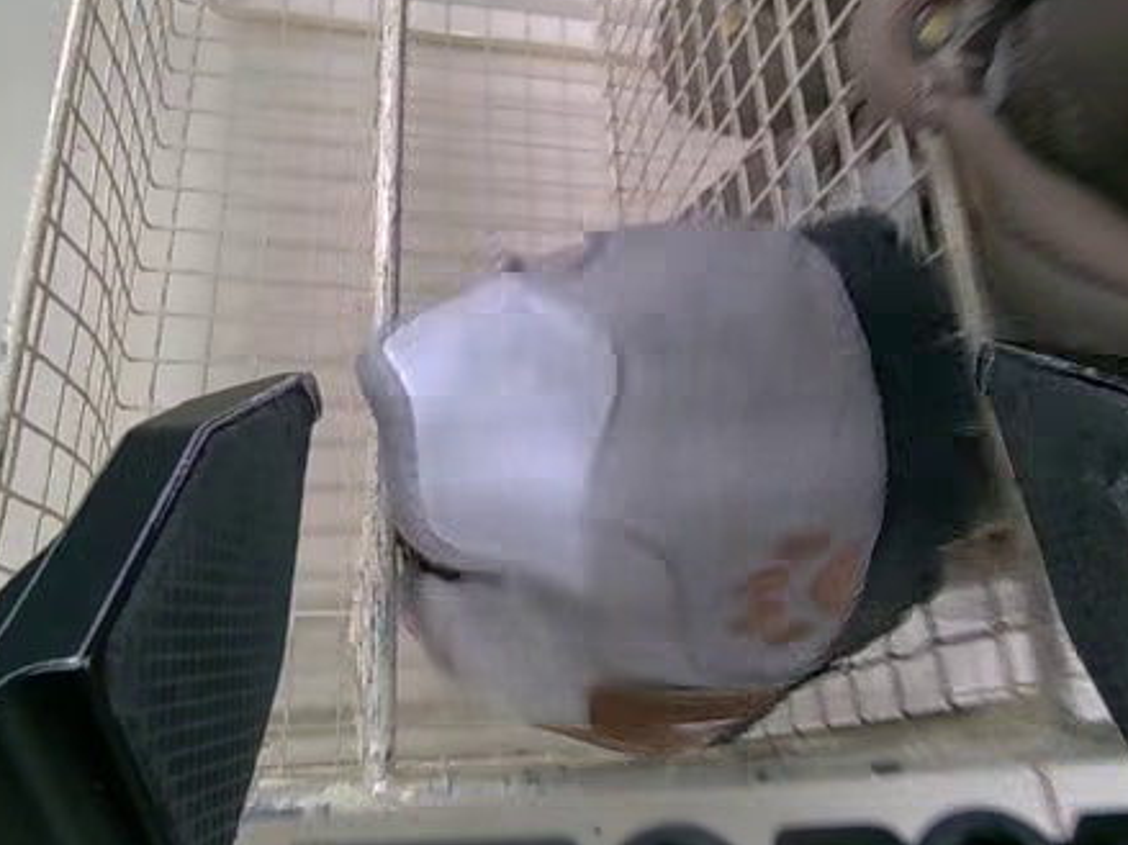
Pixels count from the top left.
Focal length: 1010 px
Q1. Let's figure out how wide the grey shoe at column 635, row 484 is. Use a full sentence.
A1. The width of the grey shoe at column 635, row 484 is 65 millimeters.

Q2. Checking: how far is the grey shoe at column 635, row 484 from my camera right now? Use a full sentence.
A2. Relative to the camera, the grey shoe at column 635, row 484 sits at a depth of 96 millimeters.

